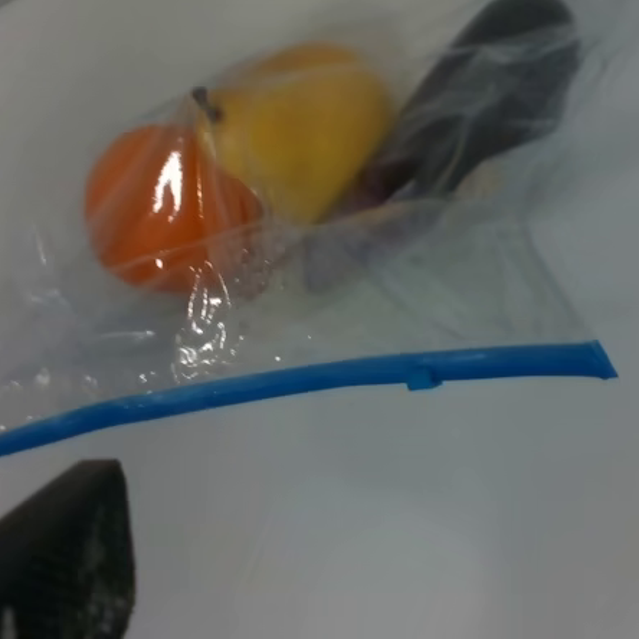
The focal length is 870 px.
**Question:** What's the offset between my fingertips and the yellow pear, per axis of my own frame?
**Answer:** Move the gripper 1.3 inches left, 0.4 inches up and 8.2 inches forward.

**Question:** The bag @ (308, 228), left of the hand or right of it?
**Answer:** Looks like left.

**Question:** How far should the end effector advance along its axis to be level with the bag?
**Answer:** 8.3 inches in the pointing direction.

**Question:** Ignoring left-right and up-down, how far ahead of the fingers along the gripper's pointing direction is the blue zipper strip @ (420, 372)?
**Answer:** The blue zipper strip: 6.8 inches.

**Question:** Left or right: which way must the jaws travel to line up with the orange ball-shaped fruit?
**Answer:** Left, I think.

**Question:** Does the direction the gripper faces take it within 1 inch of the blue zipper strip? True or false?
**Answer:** False.

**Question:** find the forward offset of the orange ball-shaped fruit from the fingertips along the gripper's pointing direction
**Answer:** Close to 9.1 inches.

